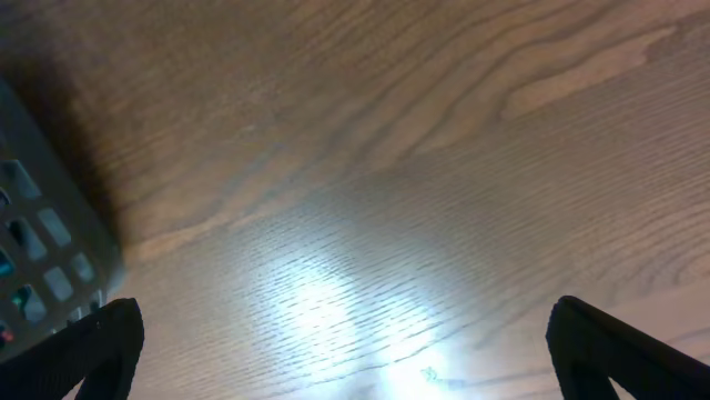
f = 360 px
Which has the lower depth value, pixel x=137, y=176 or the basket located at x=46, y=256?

basket located at x=46, y=256

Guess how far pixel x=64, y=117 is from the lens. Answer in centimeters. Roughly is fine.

27

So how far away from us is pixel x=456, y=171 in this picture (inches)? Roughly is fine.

11

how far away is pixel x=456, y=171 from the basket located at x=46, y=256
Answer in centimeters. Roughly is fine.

28

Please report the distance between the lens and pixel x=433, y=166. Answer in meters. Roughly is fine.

0.27

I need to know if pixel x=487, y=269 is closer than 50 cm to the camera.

yep

